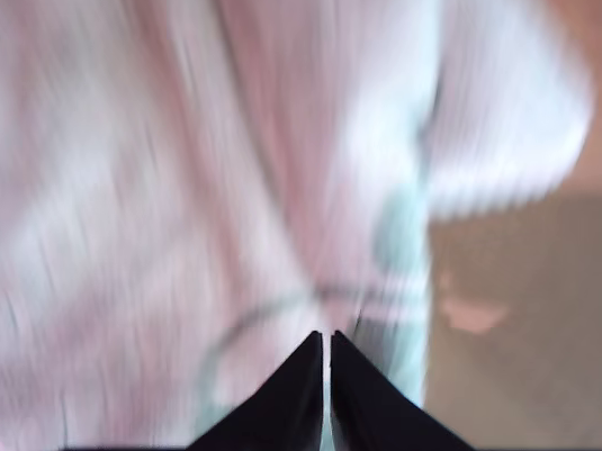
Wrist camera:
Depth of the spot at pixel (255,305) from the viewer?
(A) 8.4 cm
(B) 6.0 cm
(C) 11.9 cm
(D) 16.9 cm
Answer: D
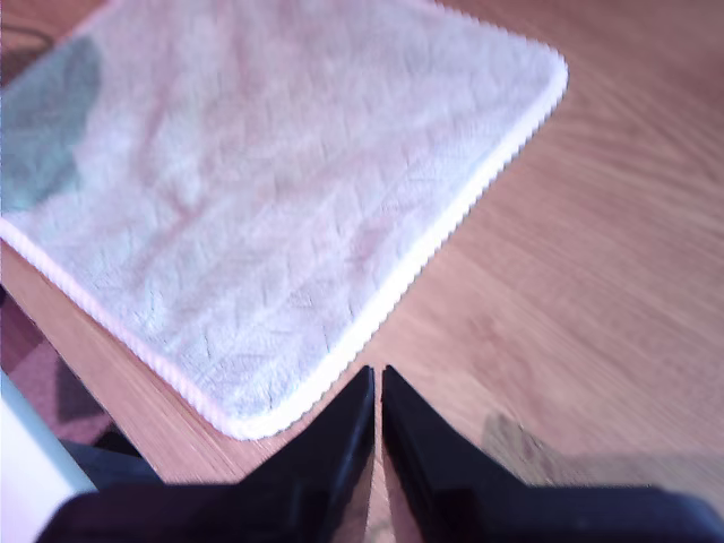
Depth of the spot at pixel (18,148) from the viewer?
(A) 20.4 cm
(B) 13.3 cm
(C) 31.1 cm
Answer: C
